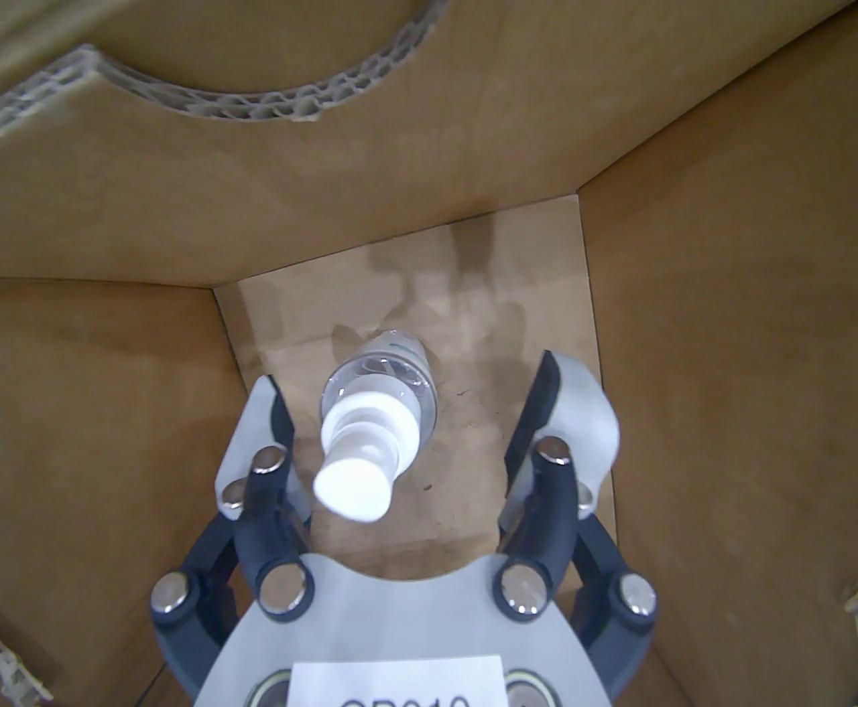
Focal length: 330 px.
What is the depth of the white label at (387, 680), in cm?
4.9
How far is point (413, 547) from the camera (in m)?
0.230
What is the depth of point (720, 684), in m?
0.124
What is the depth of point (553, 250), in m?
0.187
